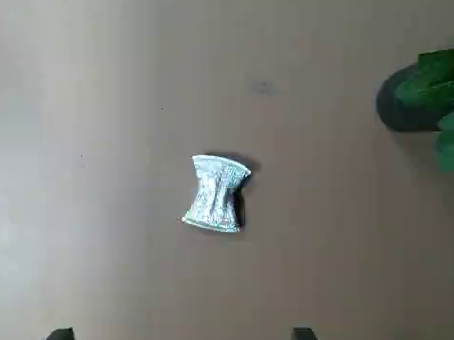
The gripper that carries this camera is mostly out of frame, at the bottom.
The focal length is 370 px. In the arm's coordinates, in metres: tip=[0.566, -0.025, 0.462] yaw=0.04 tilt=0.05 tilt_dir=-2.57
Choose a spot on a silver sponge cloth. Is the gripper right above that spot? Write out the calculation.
Silver sponge cloth: at (215, 192)
Where the gripper would land: (213, 199)
Gap right in the picture ≈ 0.003 m
Gap up in the picture ≈ 0.010 m
Picture right, in the arm's axes = (cos(yaw), sin(yaw)) = (cos(0.04), sin(0.04)) = (0.999, 0.040)
Picture up, in the arm's axes = (-sin(yaw), cos(yaw)) = (-0.040, 0.999)
Move = gap right * picture right + gap up * picture up = 0.003 * (0.999, 0.040) + 0.010 * (-0.040, 0.999) = (0.003, 0.010) m
Target = tip + move = (0.566, -0.025) + (0.003, 0.010) = (0.569, -0.015) m
Distance to move = sqrt(0.003^2 + 0.010^2) = 0.010 m
Lined up (within 0.02 m)? 0.010 < 0.02, so yes
